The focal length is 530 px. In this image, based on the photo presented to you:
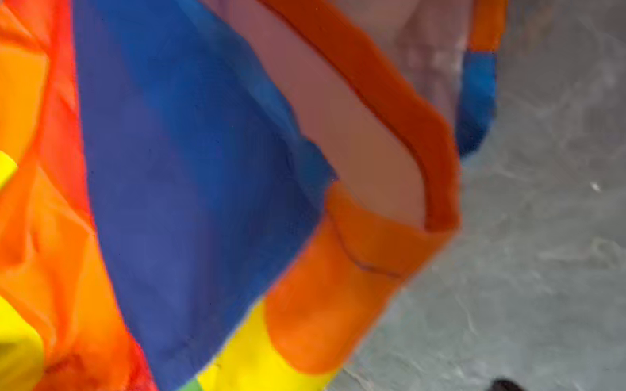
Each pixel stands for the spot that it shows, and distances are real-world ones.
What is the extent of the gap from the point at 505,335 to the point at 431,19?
10.7 cm

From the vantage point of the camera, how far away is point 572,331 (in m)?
0.195

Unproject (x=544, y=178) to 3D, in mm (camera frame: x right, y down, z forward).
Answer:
(73, -7, 193)

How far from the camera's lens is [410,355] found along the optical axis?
0.227m

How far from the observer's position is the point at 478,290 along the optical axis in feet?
0.688

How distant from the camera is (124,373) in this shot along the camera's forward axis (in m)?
0.246

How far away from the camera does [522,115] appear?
7.60 inches

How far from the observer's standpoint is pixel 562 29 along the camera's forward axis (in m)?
0.183

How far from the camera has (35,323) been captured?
0.265 meters

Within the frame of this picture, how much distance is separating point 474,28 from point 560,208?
62 mm

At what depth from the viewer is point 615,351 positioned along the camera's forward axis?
189 mm

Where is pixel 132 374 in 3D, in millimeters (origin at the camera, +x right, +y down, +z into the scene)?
(-83, 75, 243)

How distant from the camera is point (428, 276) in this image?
21.9 cm

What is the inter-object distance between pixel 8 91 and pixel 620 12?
9.87 inches

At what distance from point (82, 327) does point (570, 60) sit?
9.17 inches

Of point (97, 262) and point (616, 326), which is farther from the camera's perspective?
point (97, 262)

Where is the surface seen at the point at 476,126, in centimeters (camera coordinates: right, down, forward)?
(5.4, -2.4, 19.7)

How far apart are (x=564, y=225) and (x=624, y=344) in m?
0.035

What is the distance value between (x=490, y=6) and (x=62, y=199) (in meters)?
0.191

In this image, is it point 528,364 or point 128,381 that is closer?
point 528,364
